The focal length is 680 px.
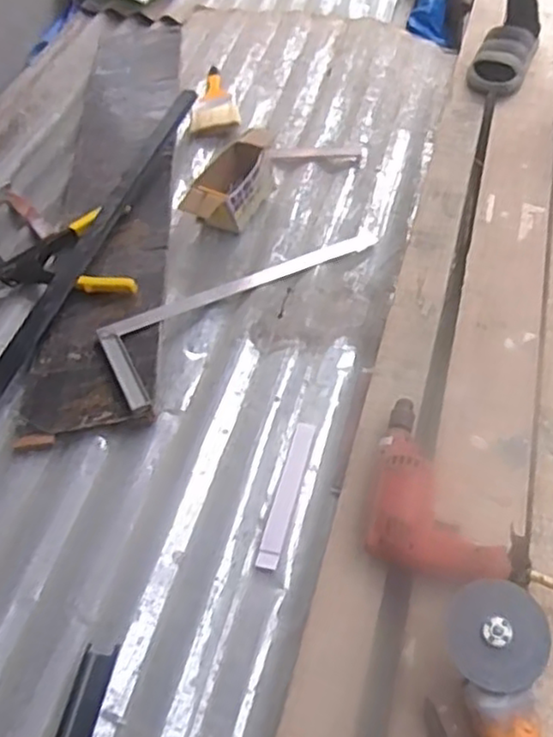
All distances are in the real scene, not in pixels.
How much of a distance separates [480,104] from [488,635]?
44.02 inches

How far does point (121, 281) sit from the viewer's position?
45.99 inches

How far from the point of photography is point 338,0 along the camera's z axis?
1.759 meters

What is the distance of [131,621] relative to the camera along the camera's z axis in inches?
32.85

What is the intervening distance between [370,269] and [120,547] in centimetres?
62.5

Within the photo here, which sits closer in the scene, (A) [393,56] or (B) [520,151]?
(B) [520,151]

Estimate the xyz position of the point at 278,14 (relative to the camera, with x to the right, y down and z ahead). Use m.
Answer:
(0.009, -0.926, 1.750)

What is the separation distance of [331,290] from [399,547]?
0.502 m

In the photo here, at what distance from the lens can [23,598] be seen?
2.862 ft

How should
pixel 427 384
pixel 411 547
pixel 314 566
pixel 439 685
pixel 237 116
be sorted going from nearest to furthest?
pixel 439 685 < pixel 411 547 < pixel 314 566 < pixel 427 384 < pixel 237 116

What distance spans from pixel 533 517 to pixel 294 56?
1.251 m

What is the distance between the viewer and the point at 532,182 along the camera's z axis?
1205mm

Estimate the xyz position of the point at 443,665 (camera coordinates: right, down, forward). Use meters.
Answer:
(0.185, 0.324, 0.732)

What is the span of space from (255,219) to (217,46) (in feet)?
2.188

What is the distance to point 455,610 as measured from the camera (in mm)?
679

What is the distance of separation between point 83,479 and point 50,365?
0.218m

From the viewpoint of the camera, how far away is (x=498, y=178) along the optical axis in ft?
4.014

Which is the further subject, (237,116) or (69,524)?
(237,116)

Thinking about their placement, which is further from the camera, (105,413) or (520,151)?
(520,151)

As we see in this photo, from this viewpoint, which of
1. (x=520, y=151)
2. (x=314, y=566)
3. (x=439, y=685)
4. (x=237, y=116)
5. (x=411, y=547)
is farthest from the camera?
(x=237, y=116)

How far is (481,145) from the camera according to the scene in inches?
50.85

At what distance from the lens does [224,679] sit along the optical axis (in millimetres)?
802

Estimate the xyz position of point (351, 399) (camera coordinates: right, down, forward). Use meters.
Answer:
(0.119, 0.048, 1.050)
